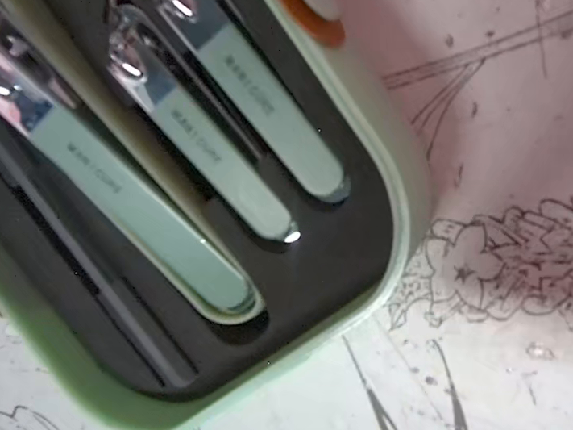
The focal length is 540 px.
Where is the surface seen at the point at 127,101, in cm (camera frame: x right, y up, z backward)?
(-3.2, 2.4, -13.3)

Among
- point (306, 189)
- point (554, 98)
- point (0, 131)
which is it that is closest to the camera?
point (554, 98)

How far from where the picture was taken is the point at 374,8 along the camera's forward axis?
111 millimetres

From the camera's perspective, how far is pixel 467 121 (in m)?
0.108

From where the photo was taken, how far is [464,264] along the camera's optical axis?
11.9cm

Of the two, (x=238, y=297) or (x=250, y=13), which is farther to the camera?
(x=238, y=297)

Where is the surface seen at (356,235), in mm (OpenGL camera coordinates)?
(15, -4, -117)

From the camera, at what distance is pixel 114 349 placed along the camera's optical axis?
16.0 centimetres

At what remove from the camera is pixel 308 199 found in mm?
119

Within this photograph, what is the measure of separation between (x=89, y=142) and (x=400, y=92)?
0.067 m

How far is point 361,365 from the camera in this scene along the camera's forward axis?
0.464 feet

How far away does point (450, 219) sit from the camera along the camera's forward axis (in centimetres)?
11.7

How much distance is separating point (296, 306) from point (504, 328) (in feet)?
0.157

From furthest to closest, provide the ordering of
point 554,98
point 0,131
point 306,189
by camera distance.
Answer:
point 0,131 → point 306,189 → point 554,98

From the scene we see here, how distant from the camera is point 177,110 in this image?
12.6 centimetres

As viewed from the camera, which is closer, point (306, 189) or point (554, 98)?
point (554, 98)

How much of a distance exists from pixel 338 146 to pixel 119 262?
0.211ft

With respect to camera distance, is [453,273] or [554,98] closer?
[554,98]

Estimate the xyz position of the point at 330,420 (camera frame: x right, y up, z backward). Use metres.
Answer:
(0.013, -0.050, -0.152)

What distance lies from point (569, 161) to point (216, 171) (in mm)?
76

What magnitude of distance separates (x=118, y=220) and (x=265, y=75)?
0.164 ft

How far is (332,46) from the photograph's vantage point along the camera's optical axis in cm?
10.3

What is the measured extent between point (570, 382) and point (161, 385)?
0.101 m
